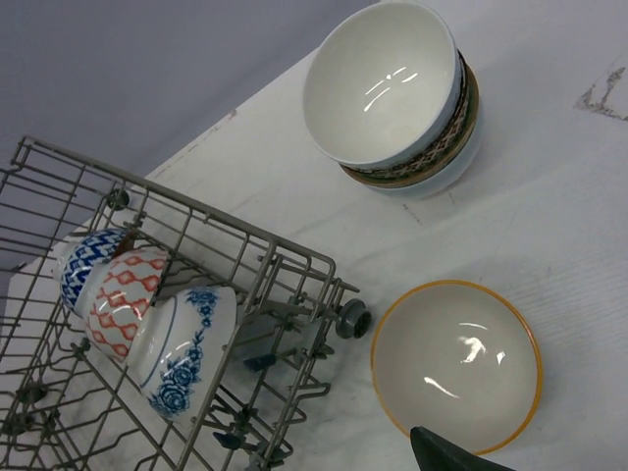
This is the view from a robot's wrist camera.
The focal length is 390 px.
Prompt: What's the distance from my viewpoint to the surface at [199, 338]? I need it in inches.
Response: approximately 9.7 in

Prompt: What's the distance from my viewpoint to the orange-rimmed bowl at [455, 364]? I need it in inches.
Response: approximately 11.1 in

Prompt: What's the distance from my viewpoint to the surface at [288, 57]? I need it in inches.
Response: approximately 16.6 in

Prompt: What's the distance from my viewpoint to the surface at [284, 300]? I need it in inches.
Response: approximately 13.9 in

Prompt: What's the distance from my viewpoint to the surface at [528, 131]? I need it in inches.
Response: approximately 10.9 in

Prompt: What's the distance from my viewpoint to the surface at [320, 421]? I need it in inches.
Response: approximately 13.1 in

